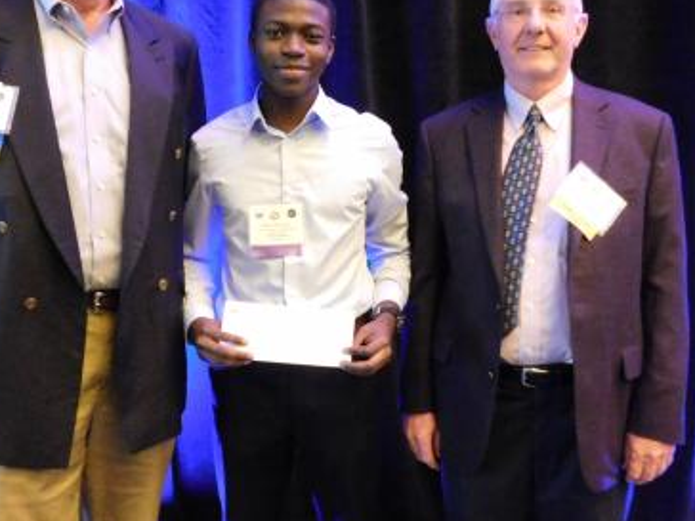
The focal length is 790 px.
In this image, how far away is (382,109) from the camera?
251 cm

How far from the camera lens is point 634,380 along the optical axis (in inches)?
70.7

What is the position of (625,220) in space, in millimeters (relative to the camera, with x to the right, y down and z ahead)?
(583, -87, 1691)

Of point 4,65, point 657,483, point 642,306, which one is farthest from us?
point 657,483

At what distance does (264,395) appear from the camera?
6.14 feet

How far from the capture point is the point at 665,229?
173 centimetres

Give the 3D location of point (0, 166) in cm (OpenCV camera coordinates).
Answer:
(-68, -18, 150)

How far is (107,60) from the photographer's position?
5.34 ft

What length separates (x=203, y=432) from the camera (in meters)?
2.63

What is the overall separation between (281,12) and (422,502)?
5.47ft

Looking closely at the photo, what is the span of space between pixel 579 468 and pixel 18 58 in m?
1.46

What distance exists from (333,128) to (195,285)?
50 cm

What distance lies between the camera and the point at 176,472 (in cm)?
263

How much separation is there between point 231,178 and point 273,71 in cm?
27

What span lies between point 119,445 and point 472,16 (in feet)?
5.44

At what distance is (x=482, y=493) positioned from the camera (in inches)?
73.2

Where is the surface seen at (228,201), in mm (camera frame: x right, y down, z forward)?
(-280, -139, 1827)

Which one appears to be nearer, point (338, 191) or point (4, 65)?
point (4, 65)

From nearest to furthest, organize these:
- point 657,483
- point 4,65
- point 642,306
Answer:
1. point 4,65
2. point 642,306
3. point 657,483

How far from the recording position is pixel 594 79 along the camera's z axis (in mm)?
2494

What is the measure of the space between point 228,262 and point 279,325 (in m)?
0.26

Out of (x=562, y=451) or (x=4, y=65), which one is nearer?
(x=4, y=65)

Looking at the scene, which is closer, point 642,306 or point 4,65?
point 4,65
